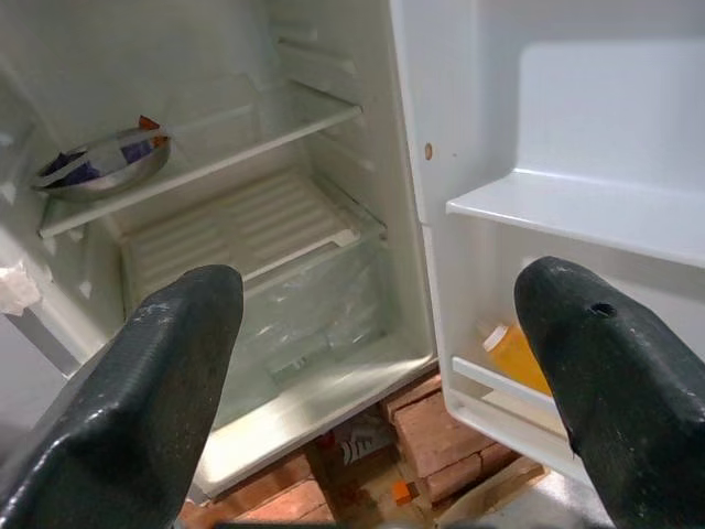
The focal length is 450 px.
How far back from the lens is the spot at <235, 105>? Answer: 20.6 inches
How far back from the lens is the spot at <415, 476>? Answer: 30.9 inches
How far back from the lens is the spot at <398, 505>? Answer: 32.7 inches
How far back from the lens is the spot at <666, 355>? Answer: 2.5 inches
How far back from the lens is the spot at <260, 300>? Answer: 25.3 inches
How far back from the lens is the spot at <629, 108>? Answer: 14.0 inches
